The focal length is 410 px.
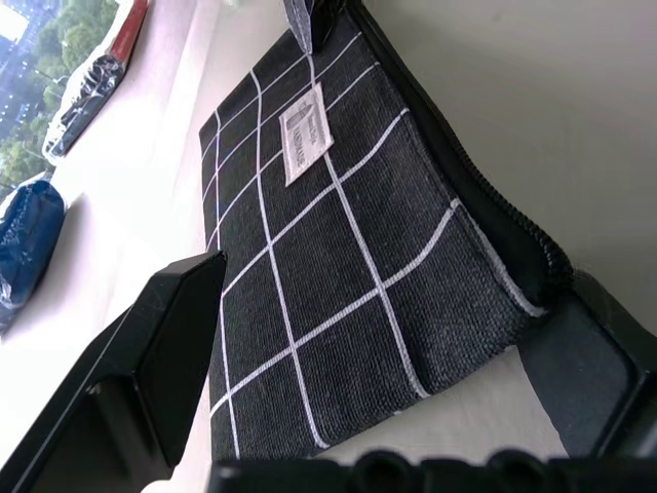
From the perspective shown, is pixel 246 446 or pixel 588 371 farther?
pixel 246 446

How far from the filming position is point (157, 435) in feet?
0.217

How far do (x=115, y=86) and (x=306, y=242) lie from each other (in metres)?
0.417

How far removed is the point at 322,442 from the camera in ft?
0.329

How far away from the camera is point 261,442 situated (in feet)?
0.373

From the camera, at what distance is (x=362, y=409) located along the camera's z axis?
0.095m

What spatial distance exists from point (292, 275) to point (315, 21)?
0.109m

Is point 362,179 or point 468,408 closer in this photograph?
point 468,408

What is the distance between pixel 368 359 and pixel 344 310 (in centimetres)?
1.5

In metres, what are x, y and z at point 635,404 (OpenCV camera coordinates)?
(0.050, 0.025, 0.064)

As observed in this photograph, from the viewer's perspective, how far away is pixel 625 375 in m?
0.064

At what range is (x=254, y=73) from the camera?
210mm

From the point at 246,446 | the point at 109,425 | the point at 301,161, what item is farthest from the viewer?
the point at 301,161

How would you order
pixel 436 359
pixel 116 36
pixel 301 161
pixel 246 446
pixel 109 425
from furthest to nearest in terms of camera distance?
pixel 116 36 → pixel 301 161 → pixel 246 446 → pixel 436 359 → pixel 109 425

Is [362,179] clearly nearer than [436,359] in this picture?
No

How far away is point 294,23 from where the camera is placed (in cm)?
18.3

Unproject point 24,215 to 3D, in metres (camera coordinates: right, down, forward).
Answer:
(-0.270, -0.029, 0.356)

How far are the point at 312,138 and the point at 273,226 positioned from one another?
35 mm

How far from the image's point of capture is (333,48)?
0.160m

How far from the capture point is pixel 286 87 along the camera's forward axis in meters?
0.178

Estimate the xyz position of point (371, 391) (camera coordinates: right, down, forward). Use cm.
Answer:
(1.0, 3.4, 9.4)

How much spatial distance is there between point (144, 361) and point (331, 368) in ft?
0.179
